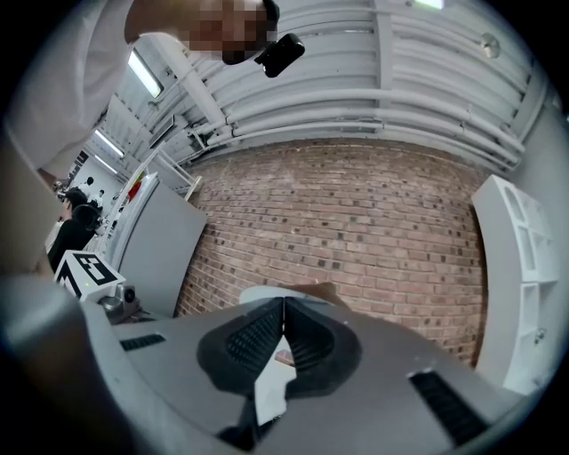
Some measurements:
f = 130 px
How much distance separates the camera from point (351, 198)?
(A) 124.6 in (B) 63.9 in (C) 32.8 in
(C)
If you measured from the camera, would point (228, 150) or point (358, 206) be closer?
(A) point (228, 150) (B) point (358, 206)
(B)
Give the depth of point (339, 186) relative to the camera.
(A) 35.5 in (B) 72.4 in
(A)
Can you tell how far point (229, 299) is from the camera?
(A) 30.7 in (B) 7.9 in (C) 15.5 in
(A)
Estimate the camera's range to point (239, 223).
(A) 21.7 in (B) 40.4 in
(B)
What distance separates point (298, 211) from the camera?
(A) 71.2 in (B) 35.9 in
(B)
